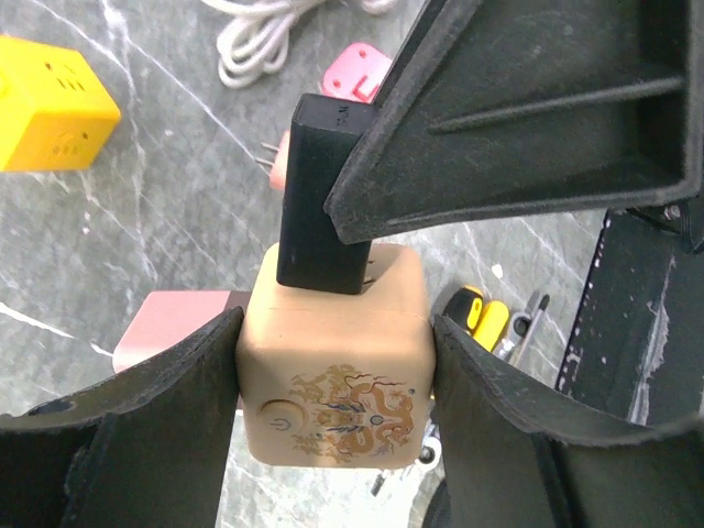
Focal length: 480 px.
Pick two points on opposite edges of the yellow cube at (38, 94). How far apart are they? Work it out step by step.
Real span ~ 8.1 cm
Edge pixels: (22, 170), (49, 46)
Span in pixels = sqrt((49 - 22)**2 + (170 - 46)**2) = 127 px
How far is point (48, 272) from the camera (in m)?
0.322
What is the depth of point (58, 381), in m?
0.308
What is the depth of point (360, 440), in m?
0.140
